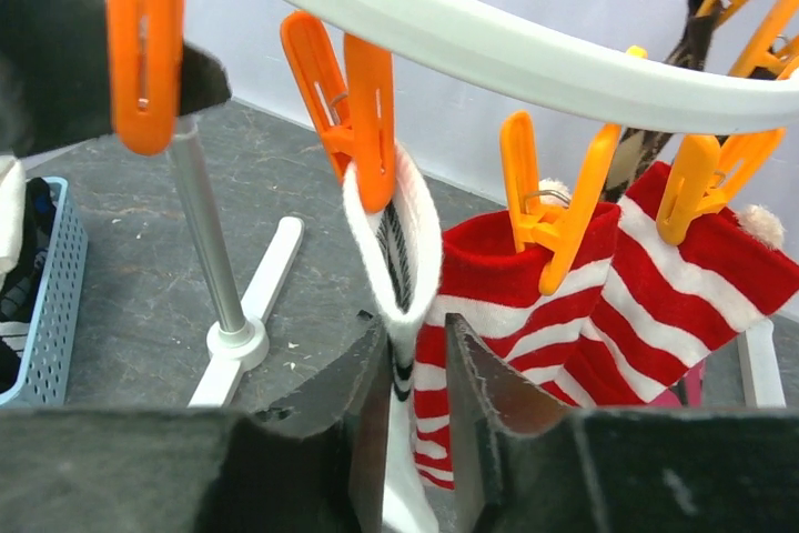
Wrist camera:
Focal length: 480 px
In 3D, how far are the fingertips from the blue basket at x=39, y=389 in cm? Leave out the unit.
41.6

Compute the depth of the orange clothespin at x=143, y=22 in camera coordinates. (Unit: cm) Leave out the unit.
13.1

Find the left/right offset of the orange clothespin at x=143, y=22 relative to the tips of the gripper. (Unit: cm) Leave out the unit. Use signs: + is left.
7.5

